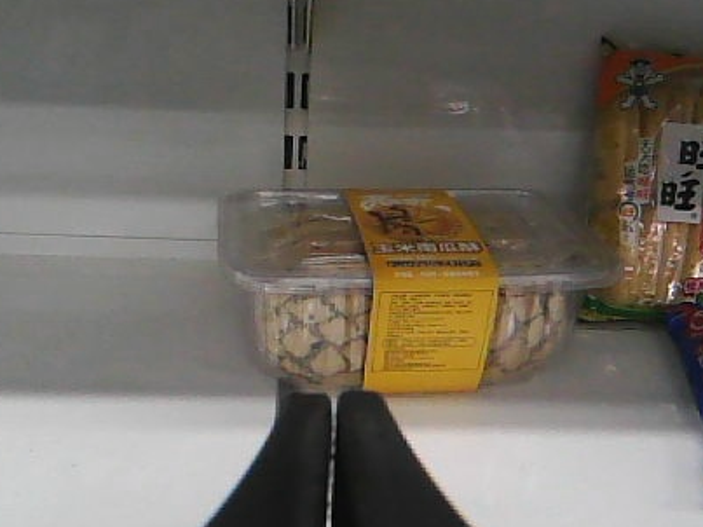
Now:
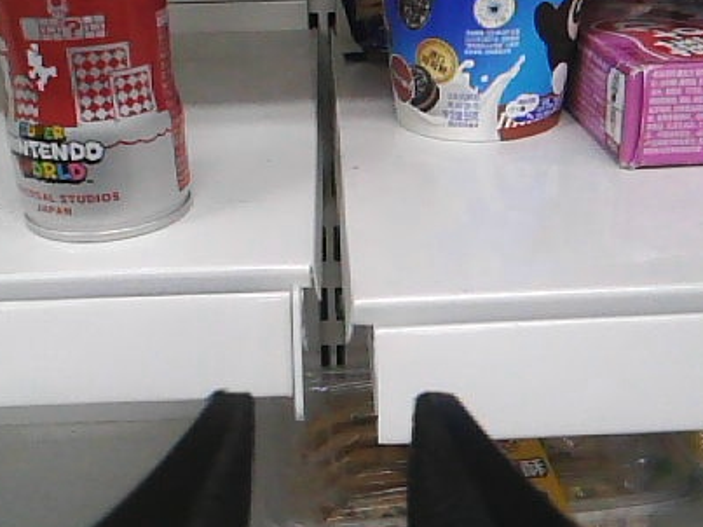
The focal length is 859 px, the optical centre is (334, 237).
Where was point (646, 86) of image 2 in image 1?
out of view
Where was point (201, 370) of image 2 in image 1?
out of view
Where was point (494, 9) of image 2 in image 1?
out of view
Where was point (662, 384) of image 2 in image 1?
out of view
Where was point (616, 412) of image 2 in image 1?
out of view
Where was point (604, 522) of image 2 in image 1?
[529, 294]
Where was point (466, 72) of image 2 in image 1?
out of view
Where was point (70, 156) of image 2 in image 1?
out of view
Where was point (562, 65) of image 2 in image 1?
out of view
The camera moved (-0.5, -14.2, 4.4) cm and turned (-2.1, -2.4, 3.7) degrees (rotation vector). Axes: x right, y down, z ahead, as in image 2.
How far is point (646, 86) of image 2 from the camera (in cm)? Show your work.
In image 1: out of view, so can't triangulate
Estimated depth: about 28.0 cm
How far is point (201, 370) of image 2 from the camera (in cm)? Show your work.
In image 1: out of view, so can't triangulate
Estimated depth: about 23.4 cm
